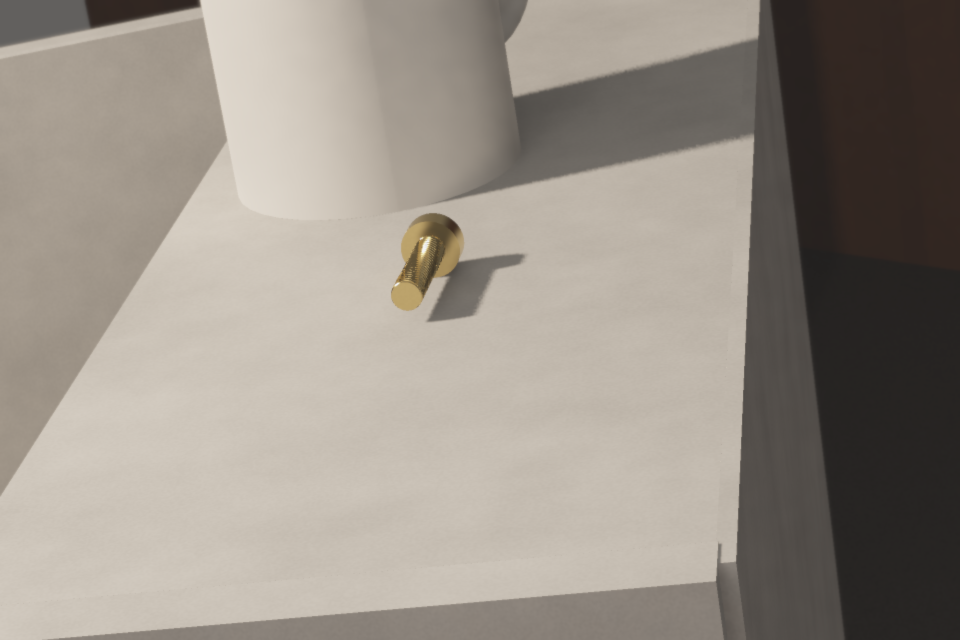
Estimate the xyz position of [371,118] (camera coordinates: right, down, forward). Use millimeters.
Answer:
(-29, -54, 723)

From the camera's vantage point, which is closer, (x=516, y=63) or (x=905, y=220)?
(x=516, y=63)

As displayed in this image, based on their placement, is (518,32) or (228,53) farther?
(518,32)

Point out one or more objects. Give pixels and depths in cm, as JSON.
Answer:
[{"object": "bolt", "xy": [426, 257], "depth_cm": 66.0}]

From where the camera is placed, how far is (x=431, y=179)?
73.2 centimetres

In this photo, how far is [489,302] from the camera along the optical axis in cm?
65.5

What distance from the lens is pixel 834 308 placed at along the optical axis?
15.190ft

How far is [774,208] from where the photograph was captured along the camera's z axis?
0.831m

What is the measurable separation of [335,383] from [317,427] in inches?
0.99

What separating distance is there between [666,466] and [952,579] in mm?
3161

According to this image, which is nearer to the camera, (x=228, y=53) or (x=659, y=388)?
(x=659, y=388)

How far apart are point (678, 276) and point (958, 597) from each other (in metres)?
3.016

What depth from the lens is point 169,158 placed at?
0.999 meters

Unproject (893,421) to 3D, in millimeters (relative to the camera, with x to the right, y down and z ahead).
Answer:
(641, 157, 4150)

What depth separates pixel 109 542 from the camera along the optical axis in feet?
1.823

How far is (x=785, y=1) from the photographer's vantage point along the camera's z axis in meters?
4.756

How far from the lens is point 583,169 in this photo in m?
0.742

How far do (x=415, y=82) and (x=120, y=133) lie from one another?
0.962ft
